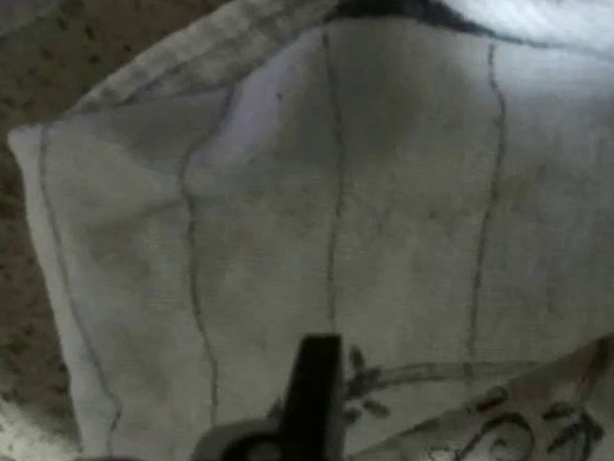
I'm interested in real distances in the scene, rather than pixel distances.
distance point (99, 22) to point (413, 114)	0.08 m
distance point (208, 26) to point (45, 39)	0.05 m
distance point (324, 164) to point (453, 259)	0.04 m
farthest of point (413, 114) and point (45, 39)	point (45, 39)
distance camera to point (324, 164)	0.20 m
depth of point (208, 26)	0.21 m
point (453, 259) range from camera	0.19 m
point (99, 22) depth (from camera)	0.22 m
